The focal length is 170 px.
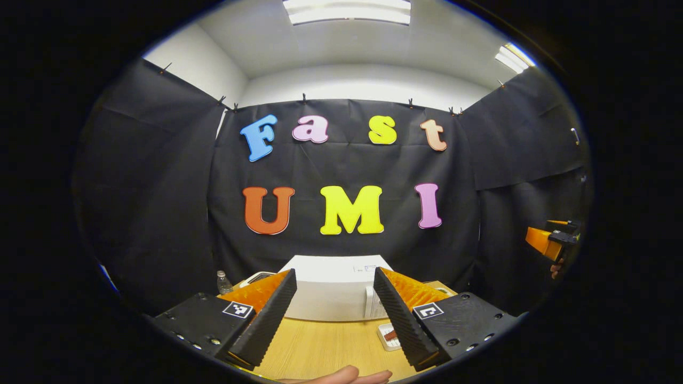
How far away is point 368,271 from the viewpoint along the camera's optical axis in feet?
1.692

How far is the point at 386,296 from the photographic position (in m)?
0.102

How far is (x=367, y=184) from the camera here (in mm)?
887

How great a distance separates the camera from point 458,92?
1.052m

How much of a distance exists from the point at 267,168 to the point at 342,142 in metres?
0.458

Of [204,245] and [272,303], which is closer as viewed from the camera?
[272,303]

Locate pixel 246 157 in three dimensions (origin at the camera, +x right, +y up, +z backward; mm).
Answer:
(-542, 258, -887)

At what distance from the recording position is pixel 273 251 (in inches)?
31.45

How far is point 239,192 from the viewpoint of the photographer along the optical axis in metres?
0.849

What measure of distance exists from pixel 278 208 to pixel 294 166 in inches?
10.64

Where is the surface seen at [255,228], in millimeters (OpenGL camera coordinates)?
(-434, -195, -812)

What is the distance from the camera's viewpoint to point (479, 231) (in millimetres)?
780

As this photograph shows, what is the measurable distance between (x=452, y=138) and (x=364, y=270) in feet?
3.538

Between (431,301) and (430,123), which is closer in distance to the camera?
(431,301)

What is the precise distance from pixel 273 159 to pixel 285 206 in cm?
31.3

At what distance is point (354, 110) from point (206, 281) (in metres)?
1.500

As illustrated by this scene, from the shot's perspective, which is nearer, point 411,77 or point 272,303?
point 272,303

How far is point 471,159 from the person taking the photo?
0.871 m

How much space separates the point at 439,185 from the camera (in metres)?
0.856

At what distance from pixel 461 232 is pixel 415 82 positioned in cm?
135.6

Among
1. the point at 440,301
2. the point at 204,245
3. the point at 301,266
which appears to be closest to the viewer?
the point at 440,301

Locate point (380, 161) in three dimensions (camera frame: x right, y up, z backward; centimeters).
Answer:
(23.5, 21.0, -90.5)

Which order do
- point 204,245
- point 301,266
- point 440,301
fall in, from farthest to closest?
point 204,245
point 301,266
point 440,301
